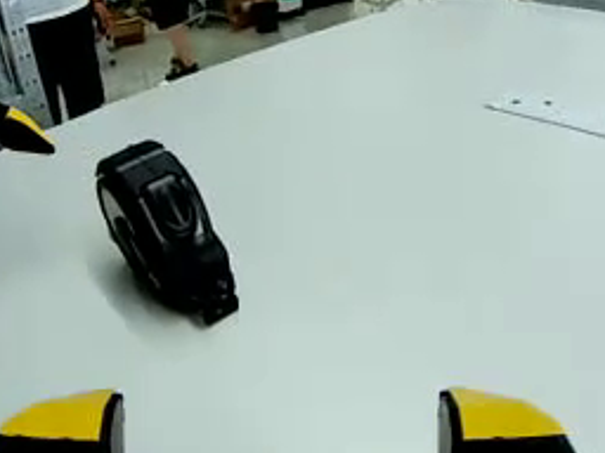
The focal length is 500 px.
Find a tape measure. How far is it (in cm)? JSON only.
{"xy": [164, 222], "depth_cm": 25.4}
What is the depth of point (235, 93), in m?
0.624
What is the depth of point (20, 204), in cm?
43.1
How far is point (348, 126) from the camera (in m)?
0.475
